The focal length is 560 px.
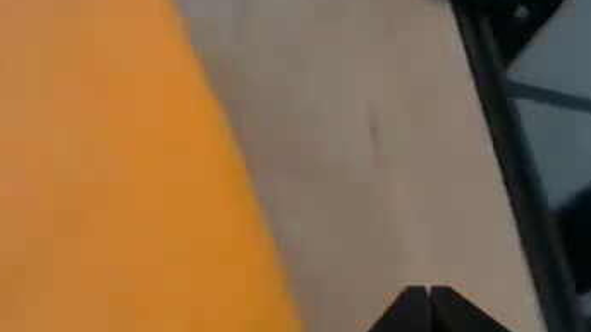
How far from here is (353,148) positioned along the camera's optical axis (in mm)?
219

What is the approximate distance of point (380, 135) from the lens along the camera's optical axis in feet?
0.747

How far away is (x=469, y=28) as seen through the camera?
29.1cm

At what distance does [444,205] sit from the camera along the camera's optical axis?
0.214 meters

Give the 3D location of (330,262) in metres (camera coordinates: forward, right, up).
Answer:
(0.185, 0.012, -0.032)

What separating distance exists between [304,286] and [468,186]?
0.288 ft

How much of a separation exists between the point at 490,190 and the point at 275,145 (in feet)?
0.300

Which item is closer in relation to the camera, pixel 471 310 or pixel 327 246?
pixel 471 310

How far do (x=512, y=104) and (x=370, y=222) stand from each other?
114 millimetres

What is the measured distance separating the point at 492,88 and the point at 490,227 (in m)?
0.084

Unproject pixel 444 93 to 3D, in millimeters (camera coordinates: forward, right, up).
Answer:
(256, 69, 34)

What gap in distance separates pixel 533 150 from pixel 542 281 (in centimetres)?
7.0

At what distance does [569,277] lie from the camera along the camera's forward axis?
0.207 m

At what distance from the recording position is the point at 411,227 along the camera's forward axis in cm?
20.3

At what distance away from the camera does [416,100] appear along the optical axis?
247 millimetres

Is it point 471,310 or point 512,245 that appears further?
point 512,245

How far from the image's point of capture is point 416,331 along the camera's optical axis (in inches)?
3.14

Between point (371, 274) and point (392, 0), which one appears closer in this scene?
point (371, 274)

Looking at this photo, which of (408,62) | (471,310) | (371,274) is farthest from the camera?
(408,62)

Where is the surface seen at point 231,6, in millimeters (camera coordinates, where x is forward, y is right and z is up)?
(250, -26, 67)

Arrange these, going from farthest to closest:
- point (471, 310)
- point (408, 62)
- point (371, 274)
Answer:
point (408, 62), point (371, 274), point (471, 310)

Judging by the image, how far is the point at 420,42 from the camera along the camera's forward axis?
0.273 meters

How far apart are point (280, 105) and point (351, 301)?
84 mm
